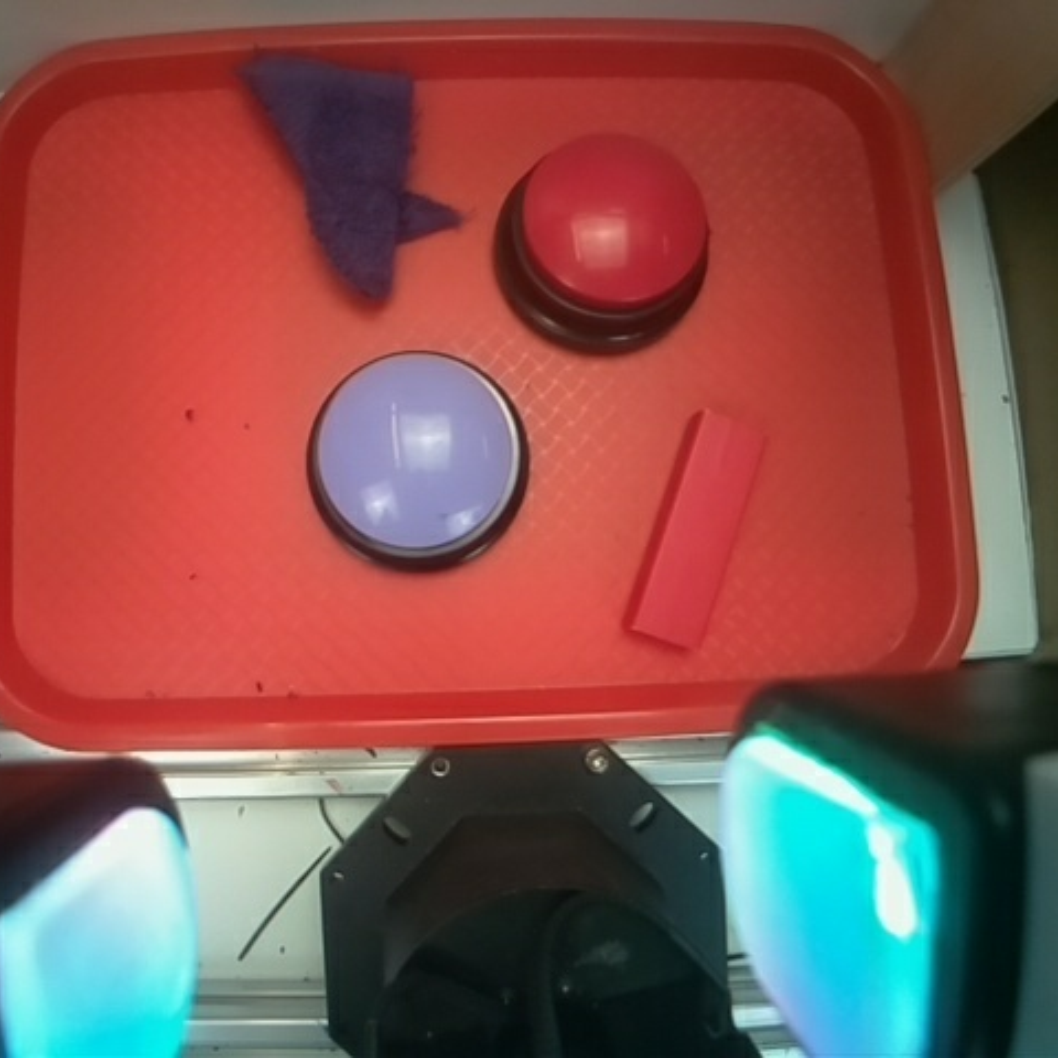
The physical width of the purple button seen at (422,457) comes out to 80 mm.
The Euclidean distance from the red button seen at (613,221) to the purple rag seen at (347,155) measures 112 mm.
In this image, the depth of the red button seen at (613,221) is roughly 266 mm.
